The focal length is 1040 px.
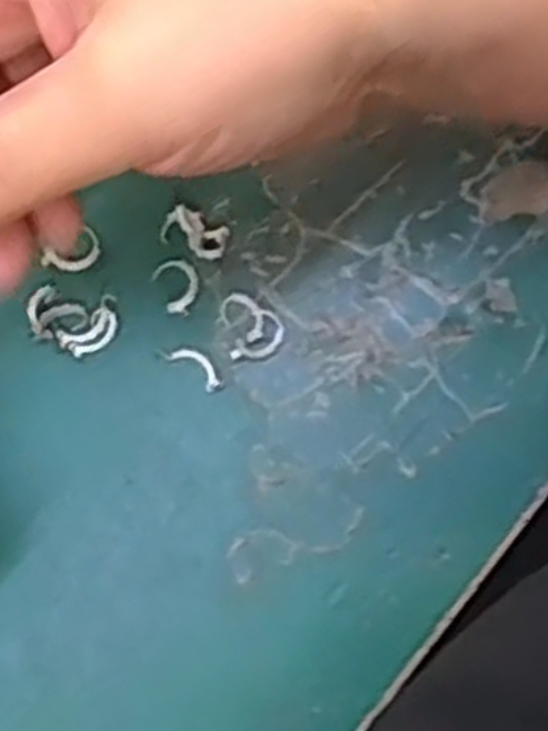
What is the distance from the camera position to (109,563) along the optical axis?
0.786 feet

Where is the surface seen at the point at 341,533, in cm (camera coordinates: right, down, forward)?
(1.5, 3.8, 24.5)

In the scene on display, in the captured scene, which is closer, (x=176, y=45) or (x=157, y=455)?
(x=176, y=45)

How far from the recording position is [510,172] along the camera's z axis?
0.874 feet

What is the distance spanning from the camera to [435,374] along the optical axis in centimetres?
25.4

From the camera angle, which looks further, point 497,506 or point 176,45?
point 497,506

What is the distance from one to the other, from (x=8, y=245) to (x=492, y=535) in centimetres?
12.8

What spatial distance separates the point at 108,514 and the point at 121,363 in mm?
36

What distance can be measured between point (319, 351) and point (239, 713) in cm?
8.4

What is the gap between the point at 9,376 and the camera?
0.813 feet

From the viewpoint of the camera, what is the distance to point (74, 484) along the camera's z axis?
0.797 ft

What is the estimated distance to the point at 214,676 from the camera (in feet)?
0.772

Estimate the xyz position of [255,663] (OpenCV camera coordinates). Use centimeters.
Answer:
(-0.4, 6.6, 23.6)

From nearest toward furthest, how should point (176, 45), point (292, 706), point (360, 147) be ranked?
point (176, 45)
point (292, 706)
point (360, 147)

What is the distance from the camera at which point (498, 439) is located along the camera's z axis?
0.252 m

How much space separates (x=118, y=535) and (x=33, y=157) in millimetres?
98

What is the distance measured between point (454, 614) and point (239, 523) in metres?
0.052

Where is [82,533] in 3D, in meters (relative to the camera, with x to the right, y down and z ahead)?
(-0.045, 0.039, 0.241)

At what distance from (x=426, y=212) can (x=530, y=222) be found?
2.6 centimetres

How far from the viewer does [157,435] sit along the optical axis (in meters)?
0.246

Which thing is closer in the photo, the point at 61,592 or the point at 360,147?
the point at 61,592

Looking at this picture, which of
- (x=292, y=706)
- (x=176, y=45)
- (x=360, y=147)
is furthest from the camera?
(x=360, y=147)

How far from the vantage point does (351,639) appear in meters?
0.240
